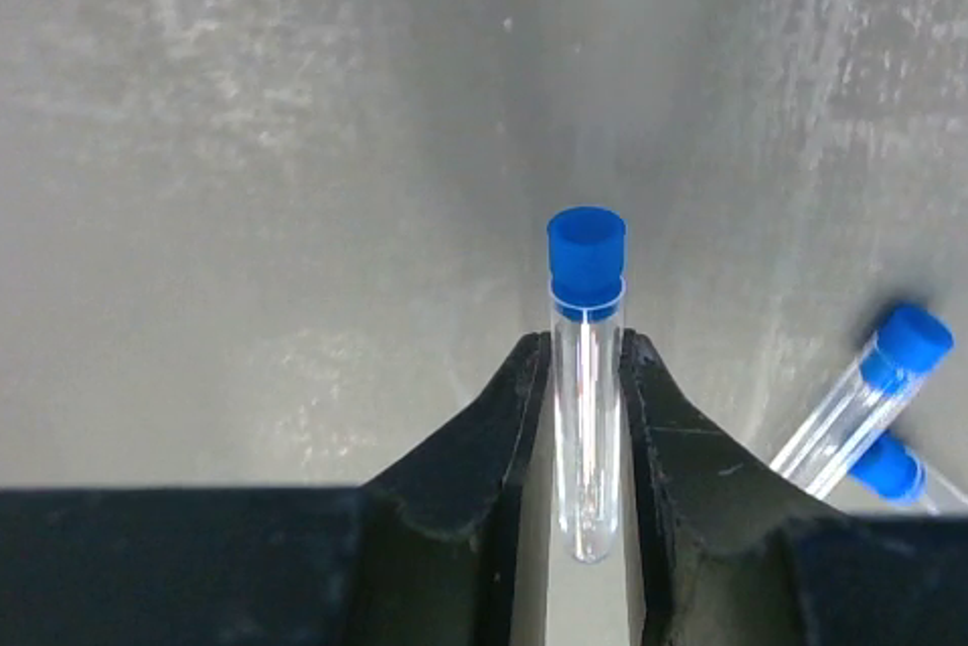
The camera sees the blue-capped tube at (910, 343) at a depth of 155 millimetres.
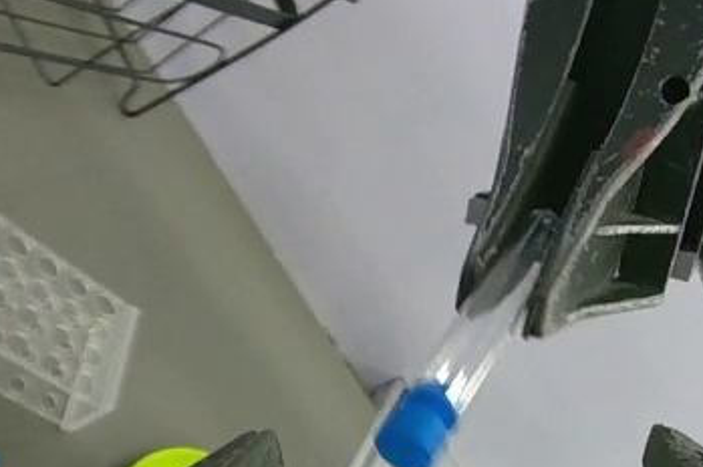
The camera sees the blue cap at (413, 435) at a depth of 148 millimetres.
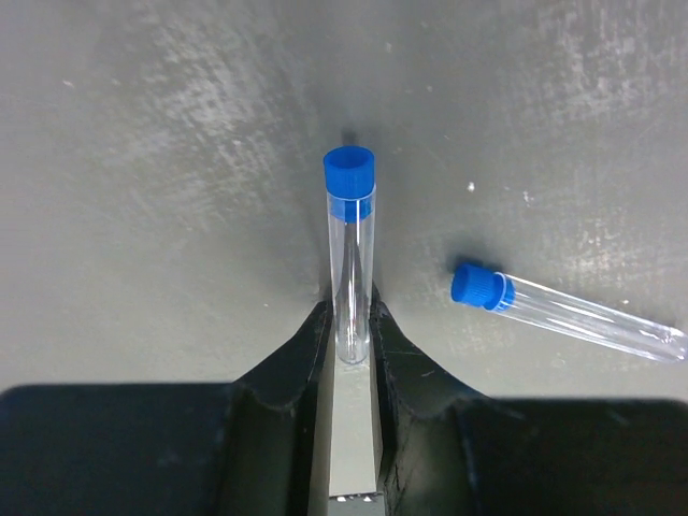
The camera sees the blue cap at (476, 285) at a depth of 128 millimetres.
